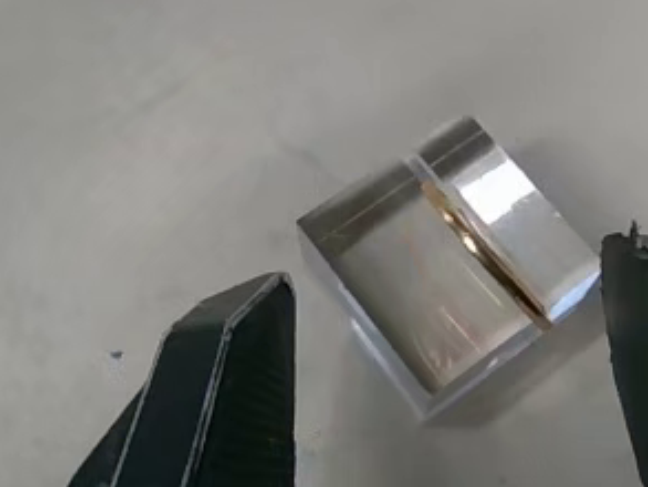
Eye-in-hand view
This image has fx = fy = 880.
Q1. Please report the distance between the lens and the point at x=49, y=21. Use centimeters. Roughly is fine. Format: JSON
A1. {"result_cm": 15}

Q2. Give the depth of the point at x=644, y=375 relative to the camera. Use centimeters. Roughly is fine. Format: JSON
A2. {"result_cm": 9}

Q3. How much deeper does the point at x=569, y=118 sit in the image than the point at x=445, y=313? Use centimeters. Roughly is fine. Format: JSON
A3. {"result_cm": 2}

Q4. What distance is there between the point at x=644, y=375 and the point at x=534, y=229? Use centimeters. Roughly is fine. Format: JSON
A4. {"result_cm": 4}

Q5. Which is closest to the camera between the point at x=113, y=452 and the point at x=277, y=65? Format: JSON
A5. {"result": "point at x=113, y=452"}

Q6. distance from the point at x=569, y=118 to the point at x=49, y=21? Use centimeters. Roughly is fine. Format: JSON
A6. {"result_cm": 9}

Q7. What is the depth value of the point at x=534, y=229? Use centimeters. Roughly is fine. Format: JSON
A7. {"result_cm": 12}

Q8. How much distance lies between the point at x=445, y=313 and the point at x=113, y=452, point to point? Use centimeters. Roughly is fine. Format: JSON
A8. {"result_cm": 6}

